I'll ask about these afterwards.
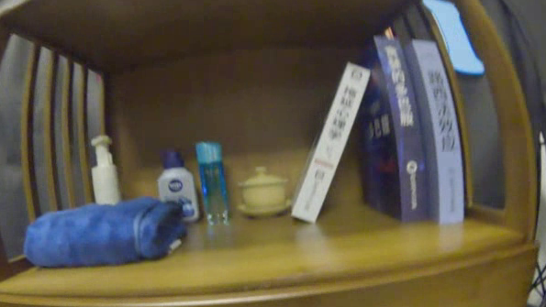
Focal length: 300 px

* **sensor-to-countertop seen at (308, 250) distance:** 245 mm.
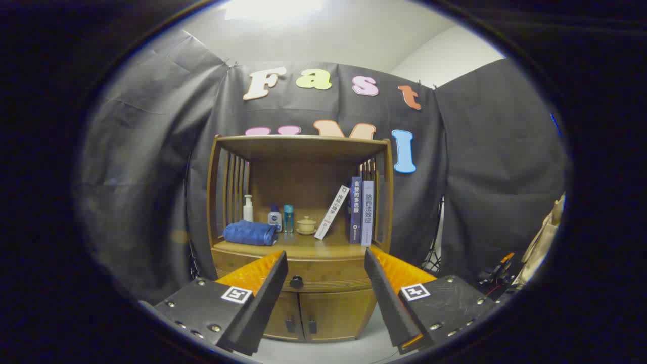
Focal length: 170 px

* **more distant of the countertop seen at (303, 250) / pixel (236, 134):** Pixel (236, 134).
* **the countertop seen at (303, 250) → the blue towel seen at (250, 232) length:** 180 mm.
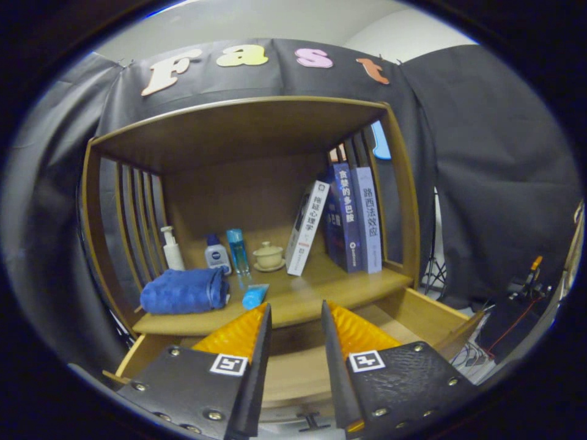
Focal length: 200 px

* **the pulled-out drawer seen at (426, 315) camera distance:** 246 mm.
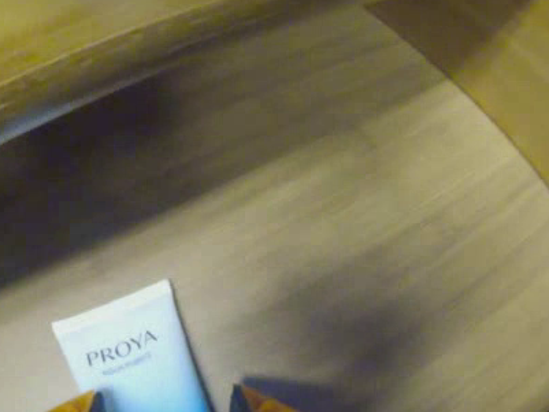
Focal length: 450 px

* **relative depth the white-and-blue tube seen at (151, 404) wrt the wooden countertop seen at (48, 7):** 57 mm.
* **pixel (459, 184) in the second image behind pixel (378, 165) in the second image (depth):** 253 mm.
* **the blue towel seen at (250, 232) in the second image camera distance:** 475 mm.
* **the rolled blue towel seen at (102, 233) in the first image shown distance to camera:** 242 mm.
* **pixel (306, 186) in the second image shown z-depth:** 780 mm.
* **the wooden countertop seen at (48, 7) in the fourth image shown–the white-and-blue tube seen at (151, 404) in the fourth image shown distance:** 144 mm.
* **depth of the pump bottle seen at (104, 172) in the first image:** 431 mm.
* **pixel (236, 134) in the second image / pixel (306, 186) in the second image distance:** 553 mm.
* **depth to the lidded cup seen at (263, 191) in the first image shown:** 433 mm.
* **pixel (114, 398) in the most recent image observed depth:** 138 mm.
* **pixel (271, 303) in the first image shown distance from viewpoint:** 169 mm.
